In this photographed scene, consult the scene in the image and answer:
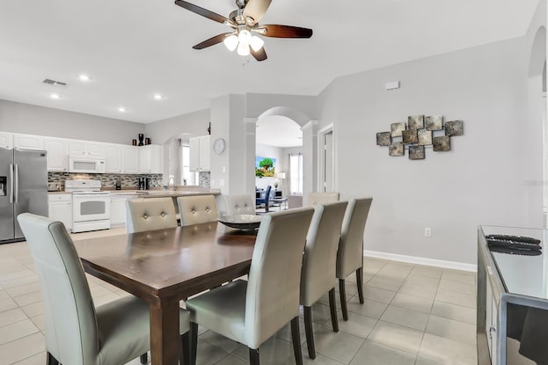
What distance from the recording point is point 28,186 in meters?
4.86

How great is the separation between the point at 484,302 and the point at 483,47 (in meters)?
2.96

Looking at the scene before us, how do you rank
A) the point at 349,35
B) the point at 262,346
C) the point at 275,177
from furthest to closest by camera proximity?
the point at 275,177
the point at 349,35
the point at 262,346

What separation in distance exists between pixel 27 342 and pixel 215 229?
1435 millimetres

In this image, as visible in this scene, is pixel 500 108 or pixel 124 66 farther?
pixel 124 66

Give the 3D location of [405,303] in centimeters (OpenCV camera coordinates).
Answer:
(118, 108, 246)

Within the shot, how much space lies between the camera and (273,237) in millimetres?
1282

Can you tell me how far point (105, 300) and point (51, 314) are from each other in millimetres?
1562

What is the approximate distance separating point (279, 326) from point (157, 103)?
522 centimetres

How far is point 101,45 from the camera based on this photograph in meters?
3.18

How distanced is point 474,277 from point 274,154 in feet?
33.1

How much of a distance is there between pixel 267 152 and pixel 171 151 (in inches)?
229

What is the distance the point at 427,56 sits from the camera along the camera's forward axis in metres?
3.50

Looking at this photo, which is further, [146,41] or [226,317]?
[146,41]

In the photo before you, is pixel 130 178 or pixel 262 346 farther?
pixel 130 178

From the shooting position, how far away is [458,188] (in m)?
3.35

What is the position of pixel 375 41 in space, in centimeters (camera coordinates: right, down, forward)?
(115, -160, 314)

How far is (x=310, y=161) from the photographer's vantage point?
16.6ft

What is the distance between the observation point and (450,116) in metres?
3.38

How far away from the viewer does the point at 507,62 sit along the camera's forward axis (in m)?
3.08

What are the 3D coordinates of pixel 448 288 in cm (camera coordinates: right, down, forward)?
(176, 107, 278)

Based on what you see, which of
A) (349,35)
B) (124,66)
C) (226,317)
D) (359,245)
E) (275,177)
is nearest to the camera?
(226,317)

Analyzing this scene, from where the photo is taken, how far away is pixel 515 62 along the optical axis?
304 cm
